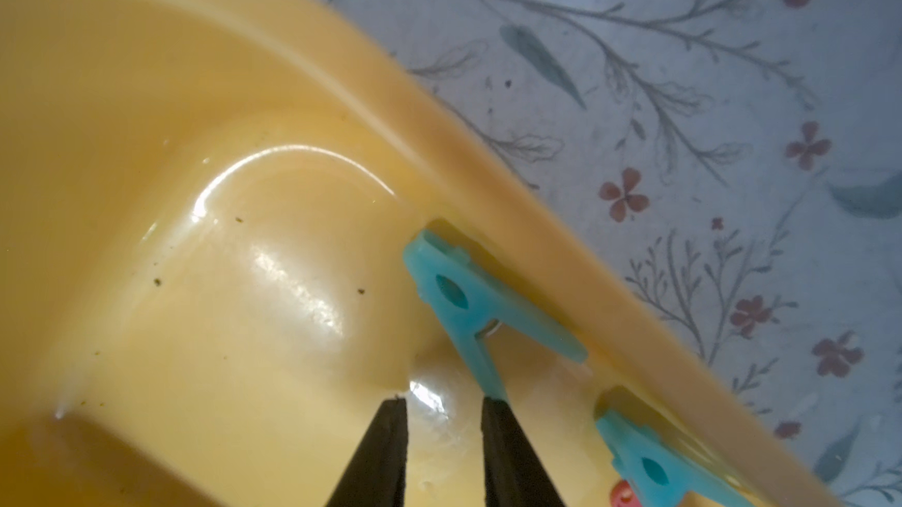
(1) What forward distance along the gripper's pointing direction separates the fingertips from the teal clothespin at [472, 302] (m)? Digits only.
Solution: 0.009
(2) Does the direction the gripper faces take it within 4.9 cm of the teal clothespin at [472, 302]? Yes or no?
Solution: Yes
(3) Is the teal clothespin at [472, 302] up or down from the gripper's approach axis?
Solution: up
